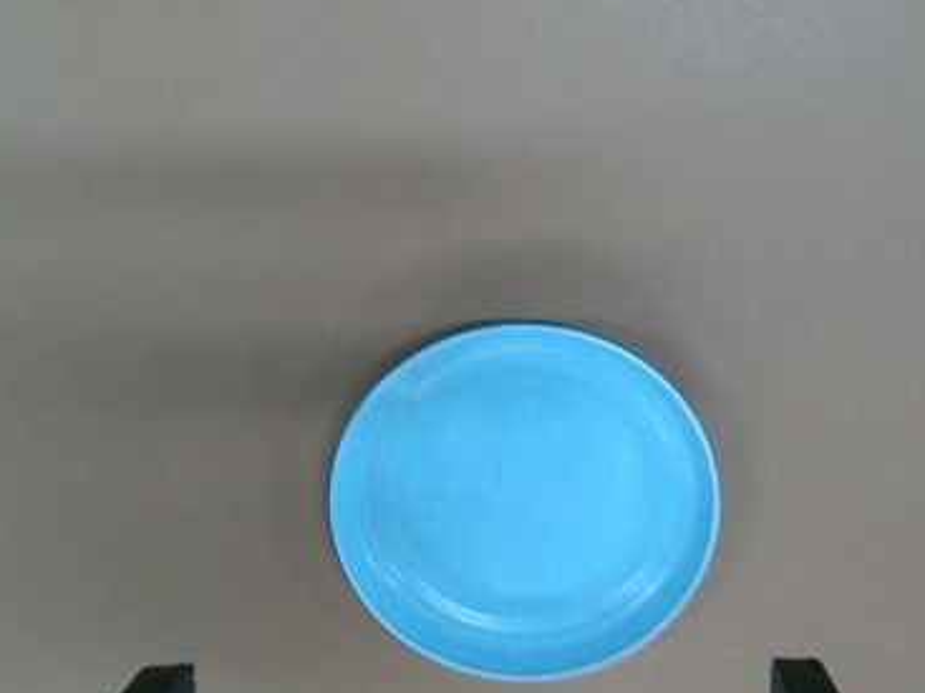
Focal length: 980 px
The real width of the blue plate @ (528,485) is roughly 19.7 centimeters.
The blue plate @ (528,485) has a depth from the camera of 51.2 centimeters.
